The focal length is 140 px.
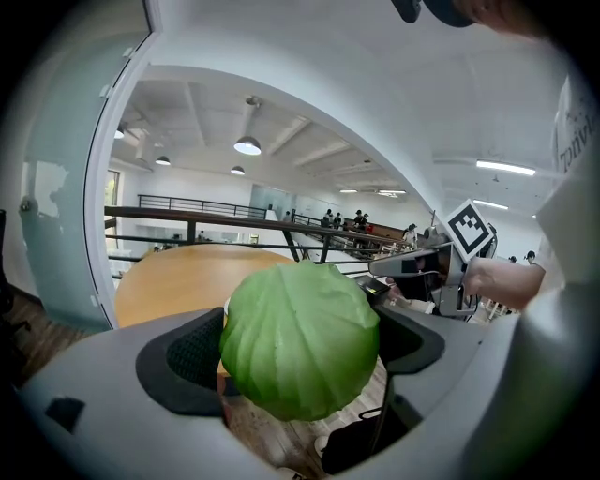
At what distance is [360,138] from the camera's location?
137.5 centimetres

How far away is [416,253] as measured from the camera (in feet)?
0.555

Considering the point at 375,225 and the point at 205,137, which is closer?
the point at 205,137

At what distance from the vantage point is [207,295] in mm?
461

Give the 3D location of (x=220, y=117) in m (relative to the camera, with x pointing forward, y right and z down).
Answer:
(2.945, -2.227, -3.422)

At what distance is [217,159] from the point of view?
15.660 feet

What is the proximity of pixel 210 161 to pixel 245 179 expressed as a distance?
5.322 feet

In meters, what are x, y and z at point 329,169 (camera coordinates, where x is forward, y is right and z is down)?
(5.995, 1.358, -3.171)

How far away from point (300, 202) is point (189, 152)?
209.07 inches

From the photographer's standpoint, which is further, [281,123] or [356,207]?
[356,207]

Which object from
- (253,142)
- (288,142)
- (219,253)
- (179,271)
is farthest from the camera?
(288,142)

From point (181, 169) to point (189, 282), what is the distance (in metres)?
6.248

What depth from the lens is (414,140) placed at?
1882mm

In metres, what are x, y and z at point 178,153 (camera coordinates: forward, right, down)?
(3.886, -4.598, -3.249)

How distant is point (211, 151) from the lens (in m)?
4.526

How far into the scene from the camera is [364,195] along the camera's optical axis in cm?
649.1

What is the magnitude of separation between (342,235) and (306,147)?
452.9 cm

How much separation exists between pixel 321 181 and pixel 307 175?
0.930m

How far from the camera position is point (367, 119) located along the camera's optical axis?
53.08 inches

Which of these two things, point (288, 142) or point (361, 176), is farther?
point (361, 176)

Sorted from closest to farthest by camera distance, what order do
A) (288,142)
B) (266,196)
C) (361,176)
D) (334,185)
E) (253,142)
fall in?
(253,142) < (288,142) < (361,176) < (266,196) < (334,185)

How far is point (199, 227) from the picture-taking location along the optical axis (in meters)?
4.942

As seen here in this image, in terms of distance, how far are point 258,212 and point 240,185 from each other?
144.7cm
